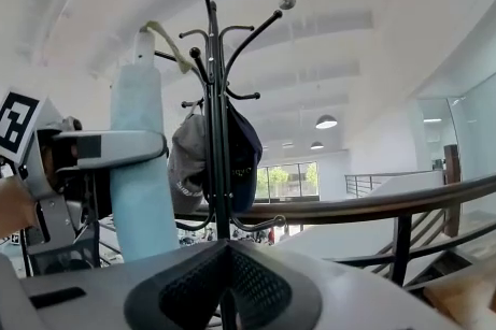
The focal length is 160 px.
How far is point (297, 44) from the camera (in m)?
2.549
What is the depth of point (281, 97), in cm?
405.0
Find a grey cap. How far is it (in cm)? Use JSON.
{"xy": [188, 152], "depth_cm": 37.6}
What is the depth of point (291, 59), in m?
2.922
